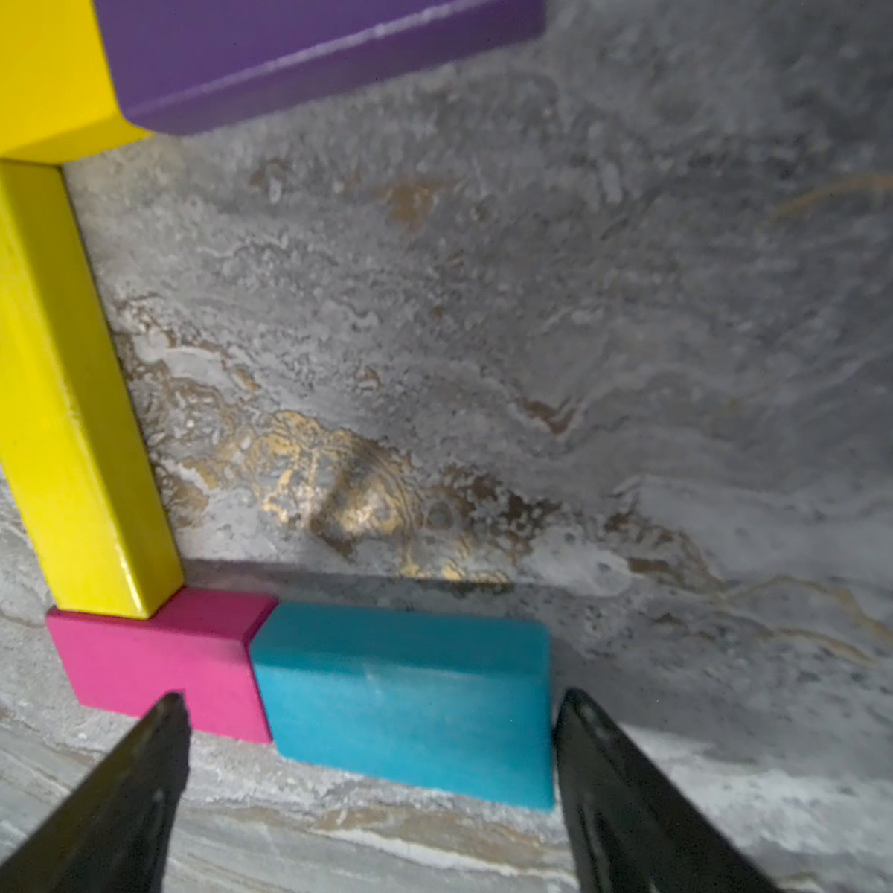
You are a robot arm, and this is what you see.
**what's the in-plane offset to the teal block @ (404, 688) from the tool tip's line**
0.2 inches to the right, then 0.2 inches up

